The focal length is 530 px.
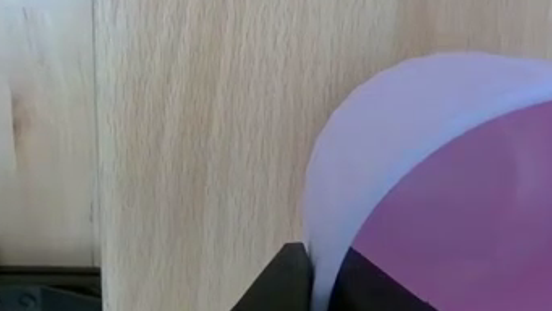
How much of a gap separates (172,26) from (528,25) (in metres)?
0.11

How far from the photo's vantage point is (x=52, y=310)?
30.9cm

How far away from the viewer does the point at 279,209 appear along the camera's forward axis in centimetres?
17.2

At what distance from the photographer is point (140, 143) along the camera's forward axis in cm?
16.0

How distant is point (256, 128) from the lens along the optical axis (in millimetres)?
165

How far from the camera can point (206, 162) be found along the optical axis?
0.541 feet

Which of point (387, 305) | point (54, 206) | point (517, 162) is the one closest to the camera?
point (387, 305)

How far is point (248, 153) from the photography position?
0.544 feet

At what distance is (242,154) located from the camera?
0.17m

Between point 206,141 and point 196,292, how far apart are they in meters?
0.05

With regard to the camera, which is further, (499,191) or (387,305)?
(499,191)

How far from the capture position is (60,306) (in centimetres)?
30.8

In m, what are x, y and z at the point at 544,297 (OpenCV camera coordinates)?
(0.075, 0.040, 0.146)

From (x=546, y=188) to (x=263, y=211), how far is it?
0.277 feet

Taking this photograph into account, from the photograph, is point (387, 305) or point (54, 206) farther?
point (54, 206)

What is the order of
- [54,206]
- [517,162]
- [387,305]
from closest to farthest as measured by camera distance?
[387,305]
[517,162]
[54,206]

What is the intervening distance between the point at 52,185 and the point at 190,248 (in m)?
0.17

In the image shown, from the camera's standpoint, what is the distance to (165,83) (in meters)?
0.16

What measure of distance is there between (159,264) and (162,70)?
63mm

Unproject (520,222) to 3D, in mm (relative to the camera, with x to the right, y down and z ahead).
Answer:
(72, 20, 156)

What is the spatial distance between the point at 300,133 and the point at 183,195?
4.2 centimetres

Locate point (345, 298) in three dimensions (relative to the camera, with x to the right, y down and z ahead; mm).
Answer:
(11, 23, 82)

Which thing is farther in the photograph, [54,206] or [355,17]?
[54,206]
